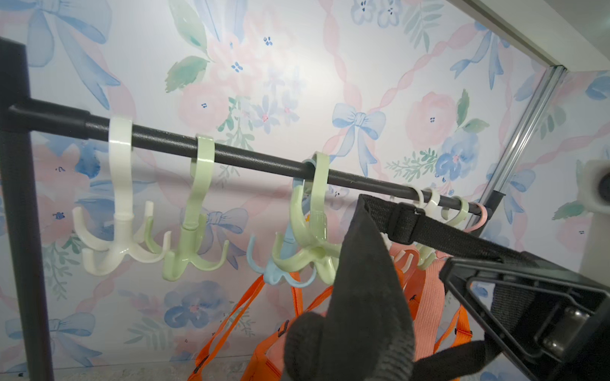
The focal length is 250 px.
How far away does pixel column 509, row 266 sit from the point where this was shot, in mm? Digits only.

151

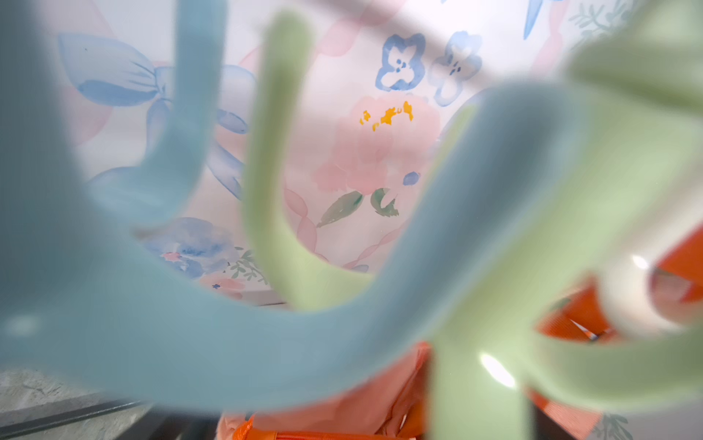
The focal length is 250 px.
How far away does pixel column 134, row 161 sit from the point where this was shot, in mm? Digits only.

252

